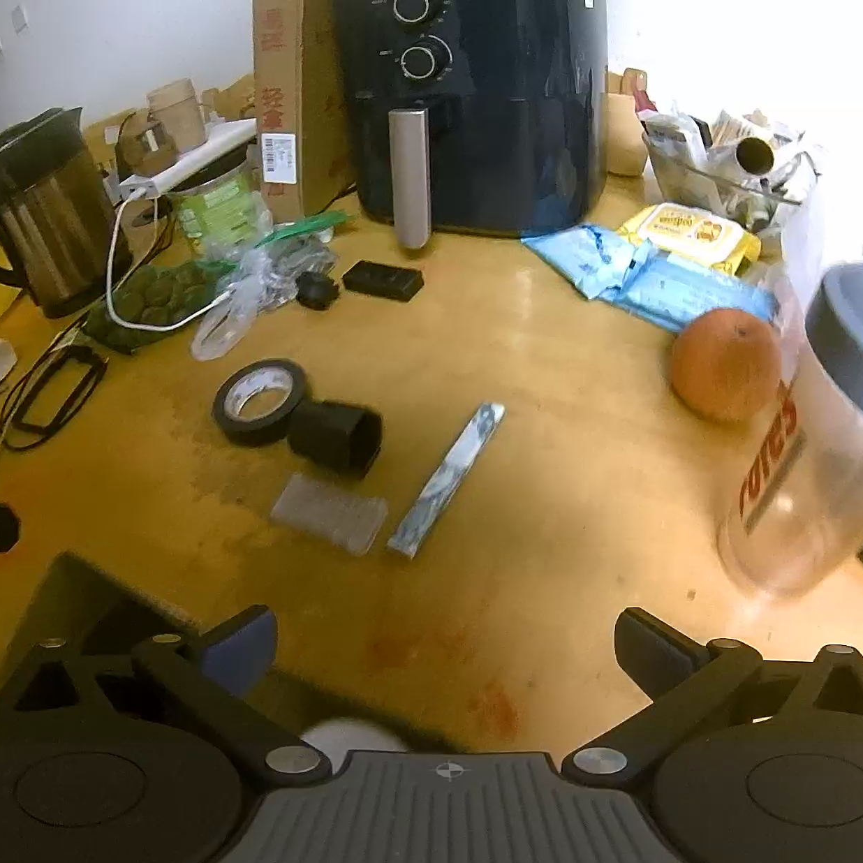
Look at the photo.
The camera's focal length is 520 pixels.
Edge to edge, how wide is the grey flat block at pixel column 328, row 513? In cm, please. 3.4cm
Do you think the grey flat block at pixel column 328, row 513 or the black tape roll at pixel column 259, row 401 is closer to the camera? The grey flat block
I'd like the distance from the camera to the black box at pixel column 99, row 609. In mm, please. 246mm
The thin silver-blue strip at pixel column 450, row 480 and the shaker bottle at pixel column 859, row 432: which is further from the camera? The thin silver-blue strip
